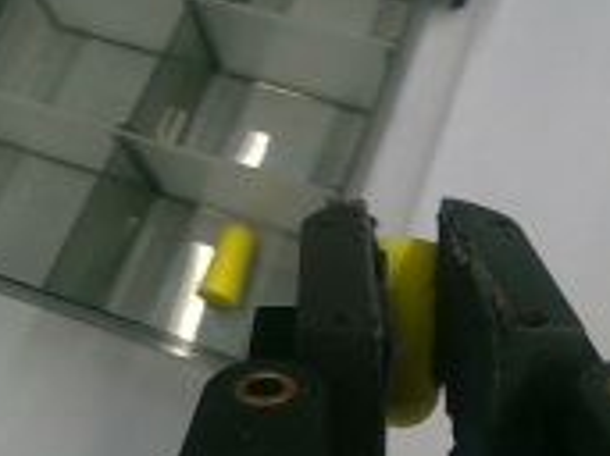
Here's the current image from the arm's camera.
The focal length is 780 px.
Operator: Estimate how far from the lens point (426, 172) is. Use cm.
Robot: 24.9 cm
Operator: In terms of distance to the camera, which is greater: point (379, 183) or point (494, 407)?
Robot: point (379, 183)
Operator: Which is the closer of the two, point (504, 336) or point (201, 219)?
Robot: point (504, 336)
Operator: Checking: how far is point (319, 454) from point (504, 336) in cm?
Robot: 2.2 cm
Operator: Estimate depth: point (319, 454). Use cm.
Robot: 6.2 cm
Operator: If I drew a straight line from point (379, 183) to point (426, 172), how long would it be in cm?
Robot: 1.5 cm
